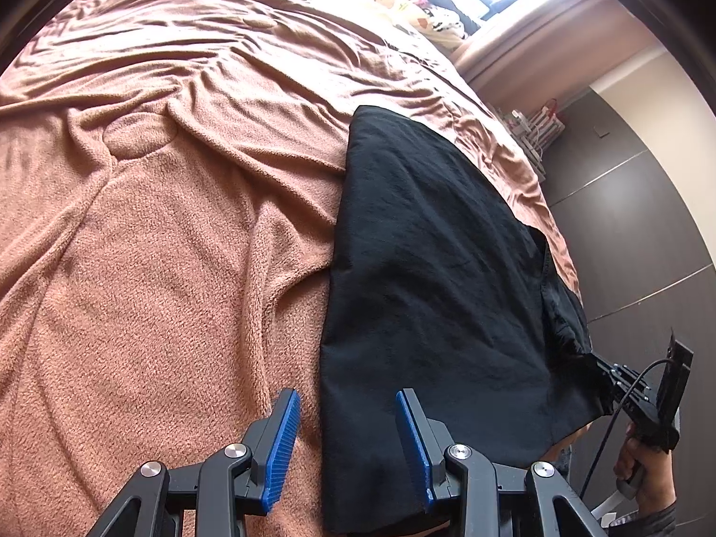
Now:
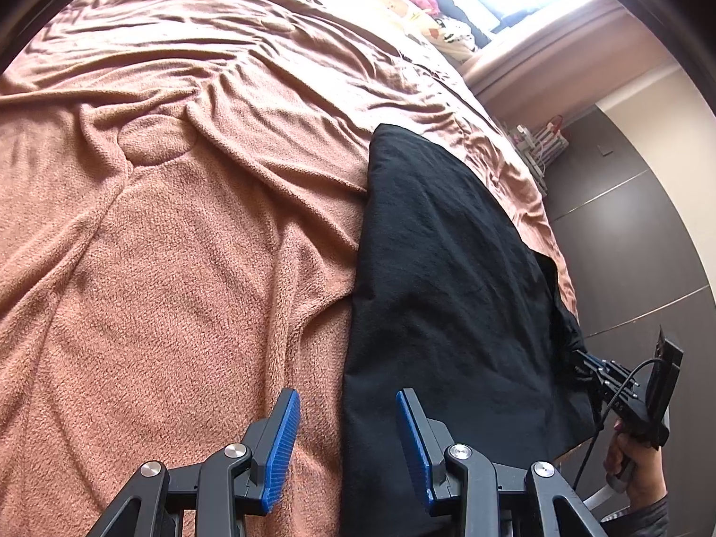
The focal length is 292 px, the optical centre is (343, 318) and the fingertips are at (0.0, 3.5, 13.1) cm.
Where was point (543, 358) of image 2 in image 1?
[543, 335]
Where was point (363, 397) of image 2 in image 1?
[342, 368]
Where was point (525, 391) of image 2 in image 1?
[525, 368]
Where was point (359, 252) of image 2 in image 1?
[336, 226]
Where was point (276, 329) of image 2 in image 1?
[250, 300]
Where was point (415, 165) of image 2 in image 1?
[394, 142]
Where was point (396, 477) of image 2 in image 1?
[382, 452]
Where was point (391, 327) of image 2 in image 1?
[370, 297]
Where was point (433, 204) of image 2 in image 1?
[412, 177]
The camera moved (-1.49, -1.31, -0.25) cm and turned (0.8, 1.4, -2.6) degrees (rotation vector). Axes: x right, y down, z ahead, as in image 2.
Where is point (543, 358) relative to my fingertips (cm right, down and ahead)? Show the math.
Match in image 1: (543, 335)
Lens distortion: too large to triangulate
Estimated depth ≈ 26.1 cm
Right of the camera ≈ 21.7 cm
Down from the camera ≈ 4.3 cm
From the fingertips = (right, down, depth) − fingertips = (21.7, 4.3, 26.1) − (0.0, 3.5, 13.1) = (21.7, 0.8, 13.0) cm
Between the fingers? no
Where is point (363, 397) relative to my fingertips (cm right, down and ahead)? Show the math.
Match in image 1: (342, 368)
Lens distortion: small
Corrected for the turn = (342, 368) rotated by (-0.8, -1.4, 2.6) degrees = (332, 372)
Parallax in x = 332 − 363 = -31 px
Pixels from centre = 332 − 343 = -11 px
Depth = (focal length × move right − pixels from centre × move ahead) / parallax = (292 × (-1.49) − (-11) × (-0.25)) / (-31) = (-435.08 − 2.75) / (-31) = -437.83 / (-31) = 14.1 cm
Right of the camera = (x − centre x) × depth / focal length = (363 − 343) × 14.1 / 292 = 1.0 cm
Down from the camera = (y − centre y) × depth / focal length = (397 − 318) × 14.1 / 292 = 3.8 cm
From the fingertips = (right, down, depth) − fingertips = (1.0, 3.8, 14.1) − (0.0, 3.5, 13.1) = (1.0, 0.3, 1.0) cm
Between the fingers? maybe
